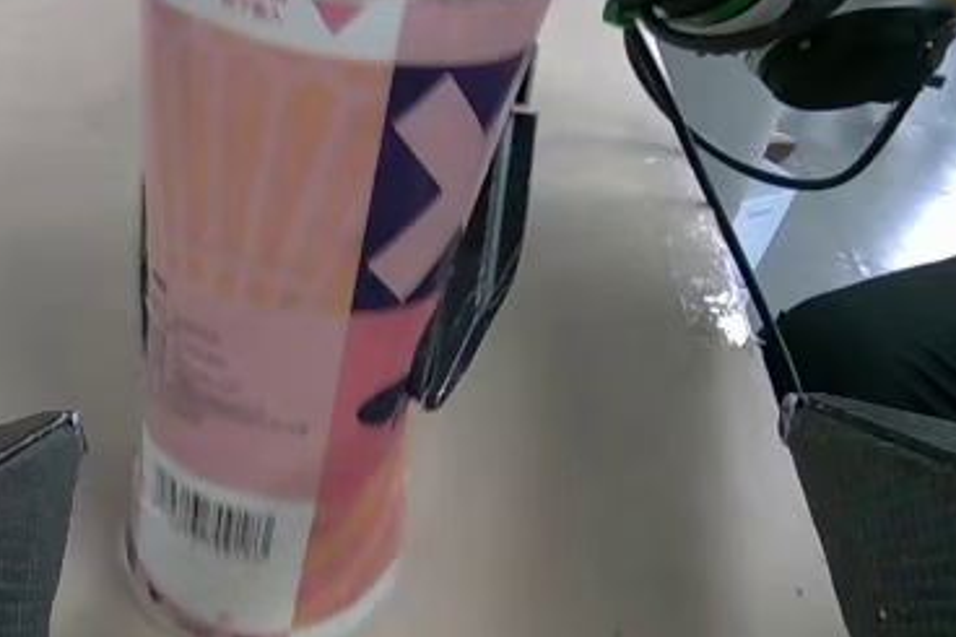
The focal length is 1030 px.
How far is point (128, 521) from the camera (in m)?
0.239
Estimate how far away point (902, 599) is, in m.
0.081
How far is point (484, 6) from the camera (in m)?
0.136
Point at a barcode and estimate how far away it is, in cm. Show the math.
Pixel: (232, 531)
Edges: (151, 494), (271, 544)
Span in the image = sqrt((271 - 151)**2 + (544 - 494)**2) = 130 px
Real span ~ 2.5 cm
Distance from the camera = focal length * real span / span in the image = 1030 * 2.5 / 130 = 19.8 cm
